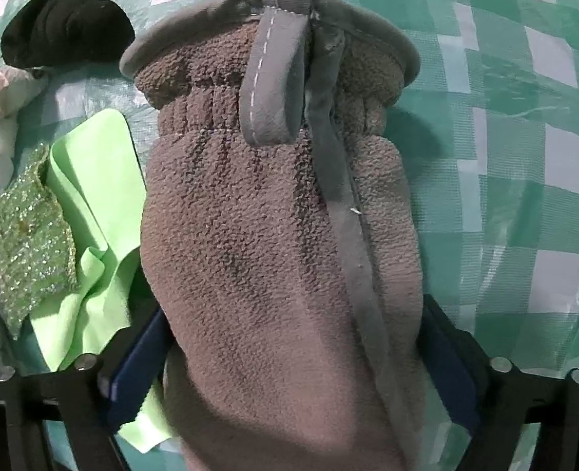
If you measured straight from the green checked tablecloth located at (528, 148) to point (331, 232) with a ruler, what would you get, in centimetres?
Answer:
10.9
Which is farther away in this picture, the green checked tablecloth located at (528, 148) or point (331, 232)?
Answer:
green checked tablecloth located at (528, 148)
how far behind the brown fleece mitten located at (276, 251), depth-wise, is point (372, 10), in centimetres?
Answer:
3.5
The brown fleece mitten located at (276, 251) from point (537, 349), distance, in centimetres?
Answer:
14.0
